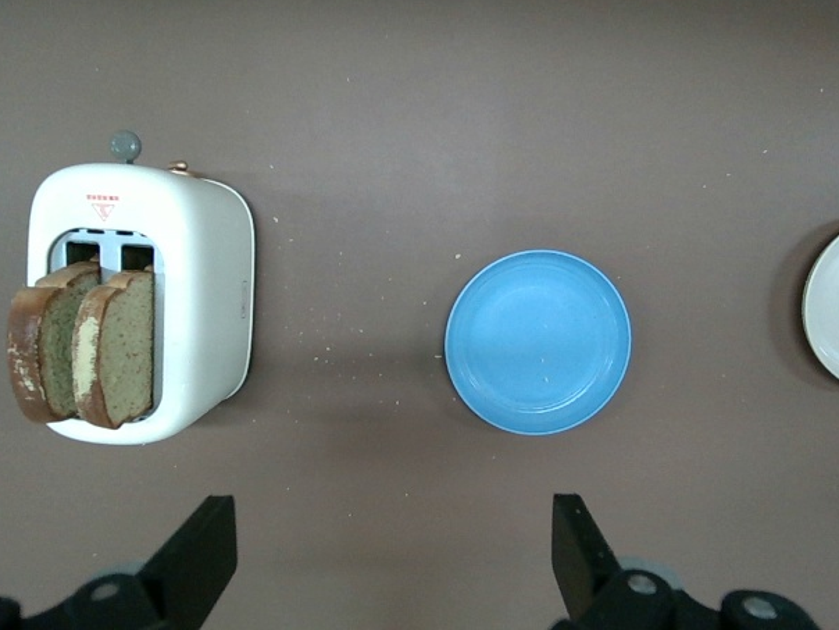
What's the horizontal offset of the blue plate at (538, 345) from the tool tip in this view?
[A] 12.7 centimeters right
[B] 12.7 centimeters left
A
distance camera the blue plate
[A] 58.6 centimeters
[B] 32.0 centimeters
A
